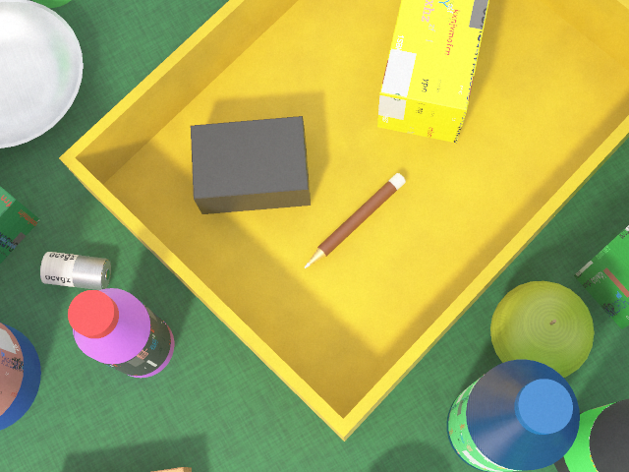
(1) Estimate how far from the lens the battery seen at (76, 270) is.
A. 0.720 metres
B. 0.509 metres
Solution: A
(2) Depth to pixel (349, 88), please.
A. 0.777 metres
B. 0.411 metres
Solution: A
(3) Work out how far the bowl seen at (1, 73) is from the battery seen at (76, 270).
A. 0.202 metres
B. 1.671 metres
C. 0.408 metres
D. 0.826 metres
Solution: A
